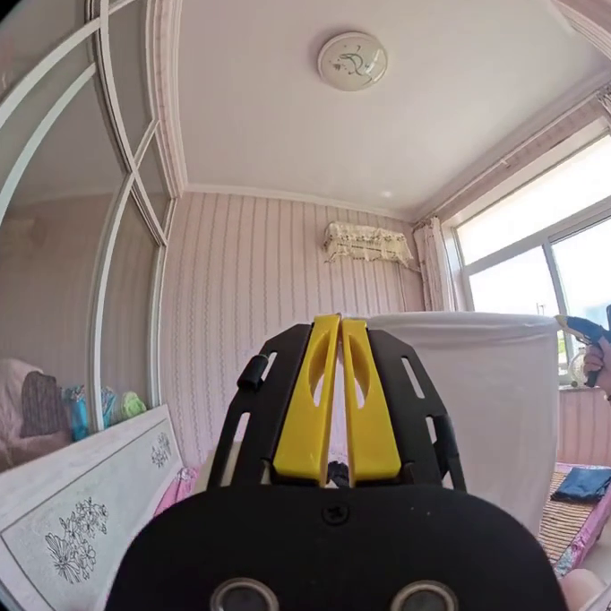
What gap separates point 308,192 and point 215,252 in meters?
1.014

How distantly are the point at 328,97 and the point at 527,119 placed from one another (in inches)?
57.55

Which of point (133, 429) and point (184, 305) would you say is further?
point (184, 305)

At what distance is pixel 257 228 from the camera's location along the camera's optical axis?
215.9 centimetres

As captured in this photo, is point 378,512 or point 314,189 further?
point 314,189

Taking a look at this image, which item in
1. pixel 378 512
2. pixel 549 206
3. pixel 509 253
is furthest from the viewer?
pixel 509 253

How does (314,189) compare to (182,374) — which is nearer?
(182,374)

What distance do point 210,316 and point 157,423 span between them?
875 mm

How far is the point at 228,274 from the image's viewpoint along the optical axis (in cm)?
201.1

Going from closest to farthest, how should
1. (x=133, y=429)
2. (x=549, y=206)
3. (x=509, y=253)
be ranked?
(x=133, y=429)
(x=549, y=206)
(x=509, y=253)

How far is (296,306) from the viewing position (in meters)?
2.116

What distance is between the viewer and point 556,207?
1.263 meters

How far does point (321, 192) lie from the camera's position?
2.249 m

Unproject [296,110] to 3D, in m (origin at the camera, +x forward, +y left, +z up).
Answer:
(1.378, 0.103, 1.271)

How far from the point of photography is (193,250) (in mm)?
1974

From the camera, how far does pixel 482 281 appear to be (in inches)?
81.75

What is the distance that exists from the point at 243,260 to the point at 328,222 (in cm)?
89.9

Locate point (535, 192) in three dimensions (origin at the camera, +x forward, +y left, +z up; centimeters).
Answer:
(144.9, -193.3, 103.0)

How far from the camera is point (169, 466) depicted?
133.2 centimetres

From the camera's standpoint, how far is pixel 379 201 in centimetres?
235.1

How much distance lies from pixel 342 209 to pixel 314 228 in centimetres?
40.2

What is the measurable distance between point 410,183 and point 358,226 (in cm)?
64.2

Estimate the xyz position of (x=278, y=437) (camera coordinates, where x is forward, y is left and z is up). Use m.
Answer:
(0.067, 0.009, -0.038)
